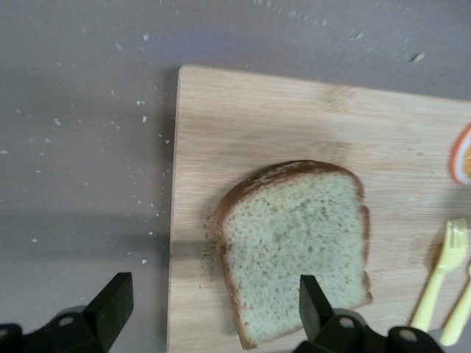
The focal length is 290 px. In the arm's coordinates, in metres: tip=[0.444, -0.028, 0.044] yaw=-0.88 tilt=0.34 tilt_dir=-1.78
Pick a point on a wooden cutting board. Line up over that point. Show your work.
Wooden cutting board: pixel (243, 123)
Where the gripper would land: (208, 242)
Gap right in the picture ≈ 0.025 m
Gap up in the picture ≈ 0.083 m
Picture right, in the arm's axes = (cos(yaw), sin(yaw)) = (cos(-0.88), sin(-0.88)) = (0.637, -0.771)
Picture up, in the arm's axes = (-sin(yaw), cos(yaw)) = (0.771, 0.637)
Move = gap right × picture right + gap up × picture up = 0.025 × (0.637, -0.771) + 0.083 × (0.771, 0.637) = (0.080, 0.034) m
New position = tip + move = (0.444, -0.028) + (0.080, 0.034) = (0.524, 0.006) m
Distance to move = √(0.080² + 0.034²) = 0.087 m
Already lined up (within 0.02 m)? 0.087 ≥ 0.02, so no
